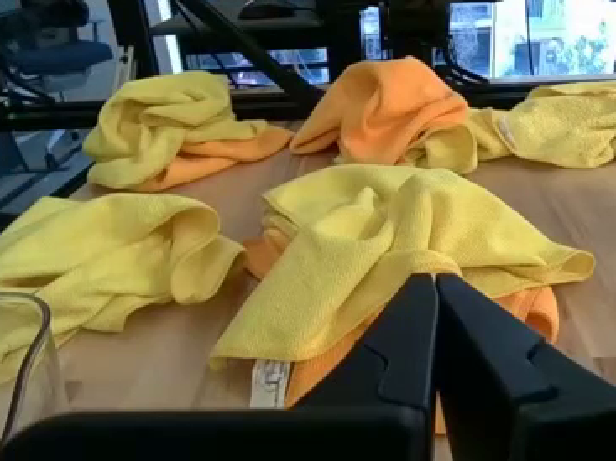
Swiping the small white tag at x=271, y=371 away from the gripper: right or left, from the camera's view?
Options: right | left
left

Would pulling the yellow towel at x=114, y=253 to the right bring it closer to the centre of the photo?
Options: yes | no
yes

